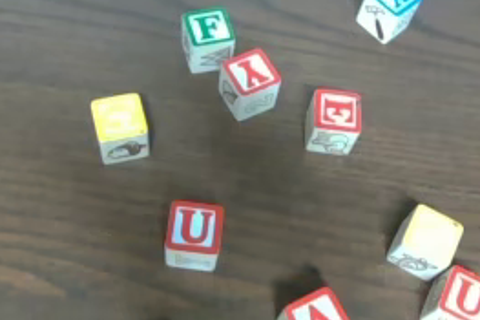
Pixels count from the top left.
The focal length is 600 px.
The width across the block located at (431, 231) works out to 3.3 centimetres.
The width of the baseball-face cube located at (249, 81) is 3.9 centimetres.
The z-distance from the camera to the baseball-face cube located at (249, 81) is 38.0 centimetres.
